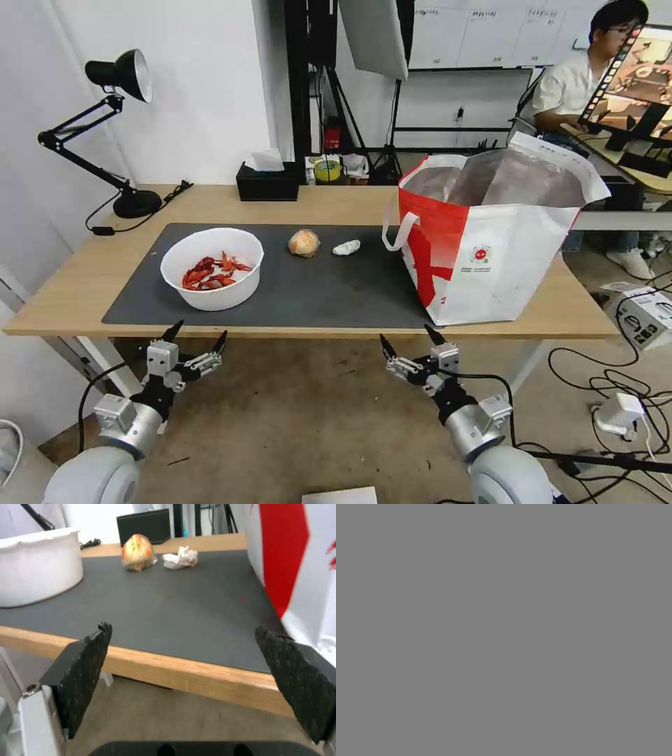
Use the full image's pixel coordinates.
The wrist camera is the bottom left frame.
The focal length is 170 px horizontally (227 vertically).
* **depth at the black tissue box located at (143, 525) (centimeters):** 68.7
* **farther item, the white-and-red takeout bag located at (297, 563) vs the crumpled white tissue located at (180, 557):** crumpled white tissue
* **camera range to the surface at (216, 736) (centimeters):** 93.5
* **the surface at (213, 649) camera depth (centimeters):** 18.8
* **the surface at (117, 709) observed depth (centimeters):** 110.8
